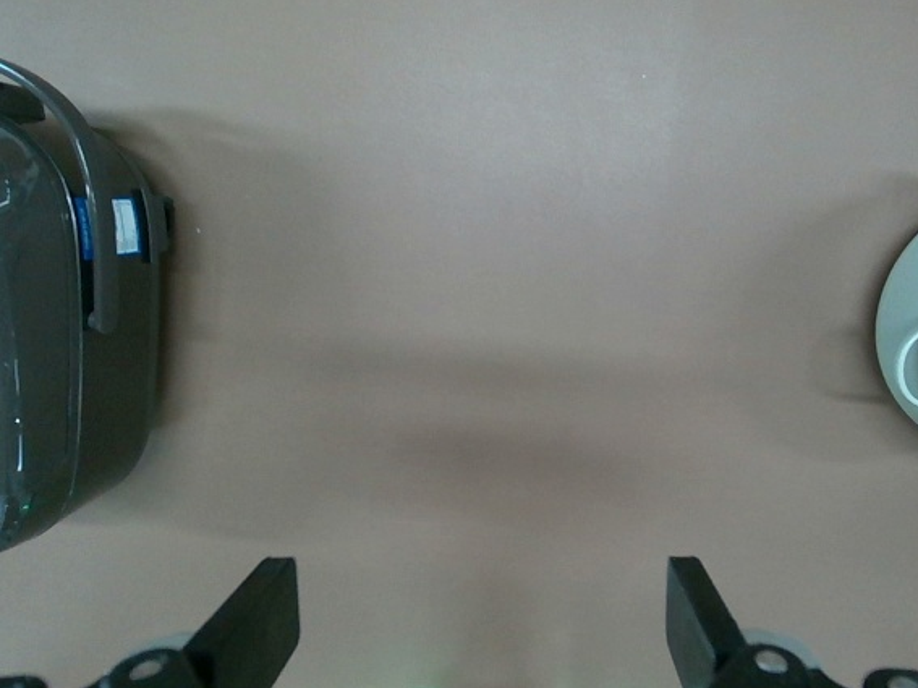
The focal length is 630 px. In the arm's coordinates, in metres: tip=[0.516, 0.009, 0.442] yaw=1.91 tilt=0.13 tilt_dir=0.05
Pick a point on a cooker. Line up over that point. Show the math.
Cooker: at (65, 311)
Where the gripper would land: (530, 299)
Error right in the picture ≈ -0.339 m
Error up in the picture ≈ 0.019 m
Picture right, in the arm's axes = (cos(yaw), sin(yaw)) = (cos(1.91), sin(1.91)) = (-0.333, 0.943)
Picture up, in the arm's axes = (-sin(yaw), cos(yaw)) = (-0.943, -0.333)
Move = error right × picture right + error up × picture up = -0.339 × (-0.333, 0.943) + 0.019 × (-0.943, -0.333) = (0.095, -0.326) m
Goal = tip + move = (0.516, 0.009) + (0.095, -0.326) = (0.611, -0.317) m
Length of the move = √(0.095² + (-0.326)²) = 0.340 m
Lined up to begin with (within 0.02 m)? 0.340 ≥ 0.02, so no
